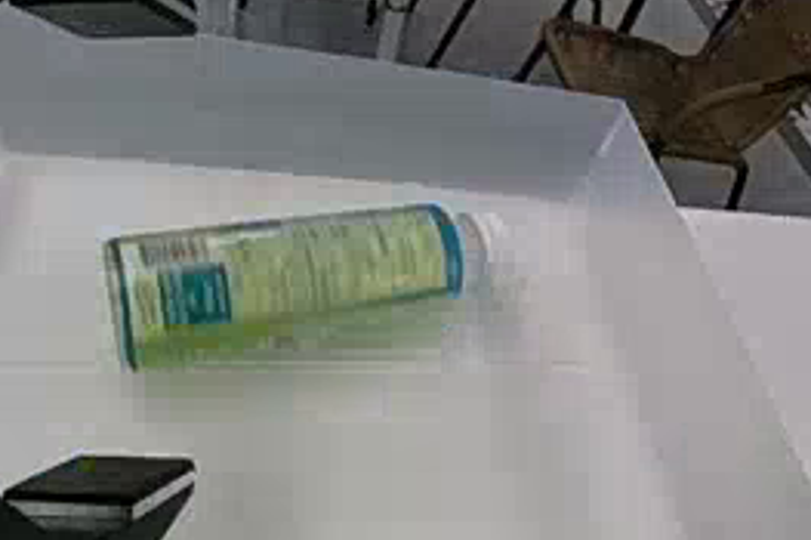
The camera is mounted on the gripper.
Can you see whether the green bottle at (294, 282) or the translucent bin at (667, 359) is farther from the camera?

the translucent bin

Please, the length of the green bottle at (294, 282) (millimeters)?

164 mm

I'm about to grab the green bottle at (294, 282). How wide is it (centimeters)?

5.4 cm

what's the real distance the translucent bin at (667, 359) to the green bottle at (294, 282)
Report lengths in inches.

7.2 in

